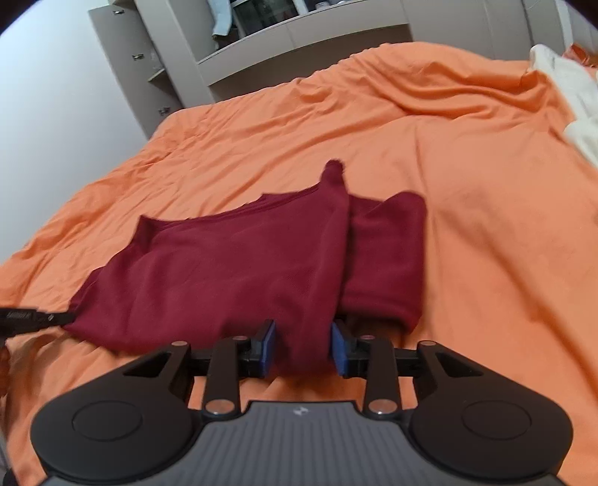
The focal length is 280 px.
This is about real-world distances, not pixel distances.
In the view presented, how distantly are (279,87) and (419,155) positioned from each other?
685 millimetres

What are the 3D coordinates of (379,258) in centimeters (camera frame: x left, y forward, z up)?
(-6.2, 21.4, 0.1)

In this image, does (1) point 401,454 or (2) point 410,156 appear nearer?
(1) point 401,454

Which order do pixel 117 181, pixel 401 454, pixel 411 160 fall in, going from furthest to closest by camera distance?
pixel 117 181 > pixel 411 160 > pixel 401 454

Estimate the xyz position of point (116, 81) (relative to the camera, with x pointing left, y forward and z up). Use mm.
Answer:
(1355, 1389, 1313)

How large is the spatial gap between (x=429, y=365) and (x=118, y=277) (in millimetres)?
343

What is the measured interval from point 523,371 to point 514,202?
0.469ft

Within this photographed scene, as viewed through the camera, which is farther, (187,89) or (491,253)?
(187,89)

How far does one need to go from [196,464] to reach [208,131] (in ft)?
3.856

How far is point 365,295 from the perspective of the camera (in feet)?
0.568

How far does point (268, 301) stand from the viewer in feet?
0.561

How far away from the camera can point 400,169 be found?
339 mm

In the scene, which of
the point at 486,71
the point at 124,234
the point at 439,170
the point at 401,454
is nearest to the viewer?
the point at 401,454

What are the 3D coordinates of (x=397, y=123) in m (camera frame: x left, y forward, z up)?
(-0.198, 0.496, 0.279)

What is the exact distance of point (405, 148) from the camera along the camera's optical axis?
1.181 ft

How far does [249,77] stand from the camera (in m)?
1.684

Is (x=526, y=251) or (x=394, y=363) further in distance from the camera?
(x=526, y=251)

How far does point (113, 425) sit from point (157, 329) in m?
0.176

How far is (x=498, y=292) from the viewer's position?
17.8 centimetres

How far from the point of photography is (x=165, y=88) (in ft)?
5.825

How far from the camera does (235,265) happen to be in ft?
0.845

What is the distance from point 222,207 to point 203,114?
925 millimetres

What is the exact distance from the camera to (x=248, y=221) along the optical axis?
1.064 feet
